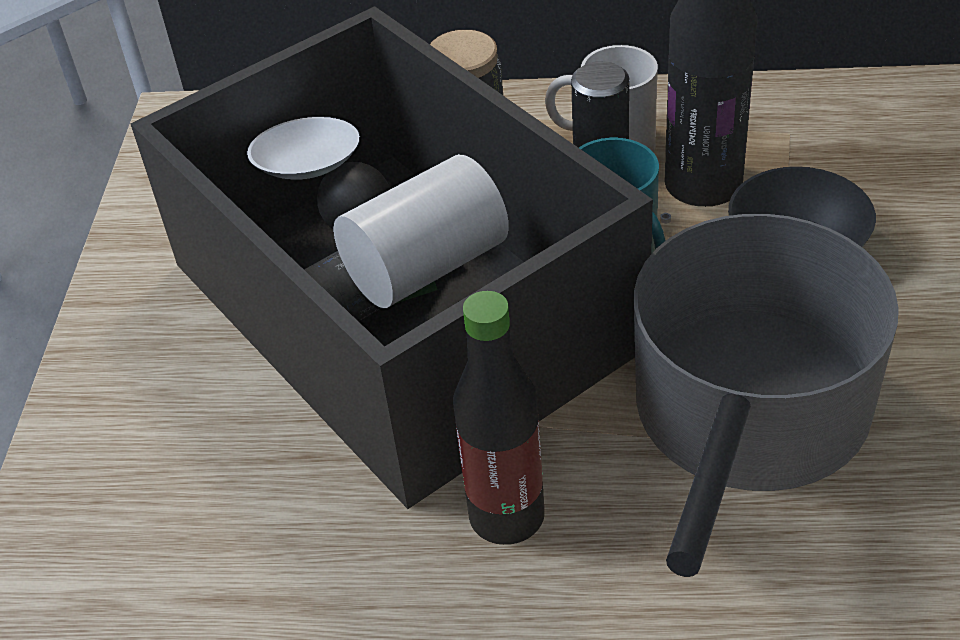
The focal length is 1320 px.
The distance between the lens and the ball near column 348, row 189 is 1153 mm.
Of the pair the bottle near column 498, row 428 and pixel column 722, row 185, the one farther out is pixel column 722, row 185.
Along the camera's viewing axis, the bowl near column 303, row 147 is 1210 mm out.
Between pixel column 441, row 271 and pixel column 381, row 27, the one more in the foreground is pixel column 441, row 271.
The depth of the mug near column 421, row 230 is 997 mm.
Relative to the camera, pixel column 679, row 466 sits at a depth of 1053 mm.
From the viewpoint of this photo, pixel column 362, row 398 is 992 mm away.
